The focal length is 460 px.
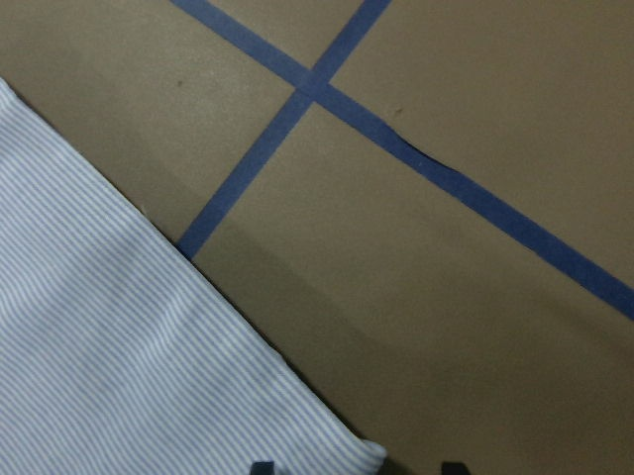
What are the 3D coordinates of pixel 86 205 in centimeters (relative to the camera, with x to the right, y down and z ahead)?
(-10.2, -1.4, 20.3)

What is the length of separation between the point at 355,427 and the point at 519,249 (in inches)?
3.66

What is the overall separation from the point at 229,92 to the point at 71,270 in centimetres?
10.2

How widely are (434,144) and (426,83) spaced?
27mm

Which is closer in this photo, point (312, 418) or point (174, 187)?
point (312, 418)

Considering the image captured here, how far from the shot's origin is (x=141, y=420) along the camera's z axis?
0.615 ft

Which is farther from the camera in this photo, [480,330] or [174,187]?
[174,187]

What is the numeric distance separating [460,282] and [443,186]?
3.9 cm

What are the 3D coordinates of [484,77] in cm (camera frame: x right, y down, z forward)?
(6.9, -6.5, 18.9)

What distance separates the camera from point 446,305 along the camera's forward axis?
0.582ft

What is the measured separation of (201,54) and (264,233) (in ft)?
0.295

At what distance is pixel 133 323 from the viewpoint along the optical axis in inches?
7.32

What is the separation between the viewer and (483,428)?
168 mm

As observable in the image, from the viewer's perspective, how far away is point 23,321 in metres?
0.194

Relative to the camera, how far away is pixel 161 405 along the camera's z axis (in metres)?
0.187

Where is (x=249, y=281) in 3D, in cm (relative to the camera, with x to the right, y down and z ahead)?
(-2.9, 1.9, 19.1)

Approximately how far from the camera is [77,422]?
18.8 centimetres

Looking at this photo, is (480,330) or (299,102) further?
(299,102)

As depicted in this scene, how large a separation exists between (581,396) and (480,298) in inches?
1.91

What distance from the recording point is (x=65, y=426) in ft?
0.615

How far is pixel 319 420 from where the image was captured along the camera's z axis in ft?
0.565
